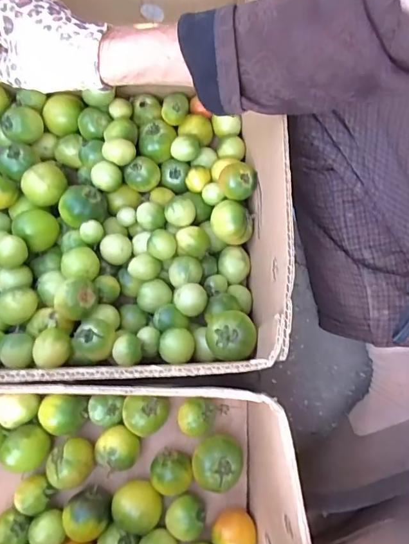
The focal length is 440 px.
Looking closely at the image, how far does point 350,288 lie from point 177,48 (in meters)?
0.268

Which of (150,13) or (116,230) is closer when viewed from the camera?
(150,13)

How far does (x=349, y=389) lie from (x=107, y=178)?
369 mm

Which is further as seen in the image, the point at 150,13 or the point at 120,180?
the point at 120,180

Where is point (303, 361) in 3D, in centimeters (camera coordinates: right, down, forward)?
(11.7, 10.4, 51.6)

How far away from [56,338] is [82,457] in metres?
0.126

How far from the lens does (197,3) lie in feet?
1.342

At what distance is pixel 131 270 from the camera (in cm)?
47.7

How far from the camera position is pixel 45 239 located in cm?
48.9

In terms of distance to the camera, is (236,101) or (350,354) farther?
(350,354)

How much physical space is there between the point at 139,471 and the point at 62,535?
0.089 meters

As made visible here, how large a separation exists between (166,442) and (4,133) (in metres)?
0.401

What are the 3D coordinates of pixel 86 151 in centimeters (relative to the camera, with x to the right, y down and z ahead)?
(-13.6, -14.1, 50.8)

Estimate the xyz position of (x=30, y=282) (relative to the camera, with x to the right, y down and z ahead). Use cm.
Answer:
(-18.7, 1.0, 48.7)

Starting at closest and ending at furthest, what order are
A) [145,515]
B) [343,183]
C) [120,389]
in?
[120,389] → [343,183] → [145,515]

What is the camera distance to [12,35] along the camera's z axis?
32.6 centimetres

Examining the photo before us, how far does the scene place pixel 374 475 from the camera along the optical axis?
403 mm

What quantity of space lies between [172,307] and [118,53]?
247 mm

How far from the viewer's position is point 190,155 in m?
0.513

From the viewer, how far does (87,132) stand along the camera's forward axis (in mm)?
526

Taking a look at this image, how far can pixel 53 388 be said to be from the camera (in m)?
0.309

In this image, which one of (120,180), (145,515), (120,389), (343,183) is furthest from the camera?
(120,180)

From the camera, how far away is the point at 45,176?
19.09 inches
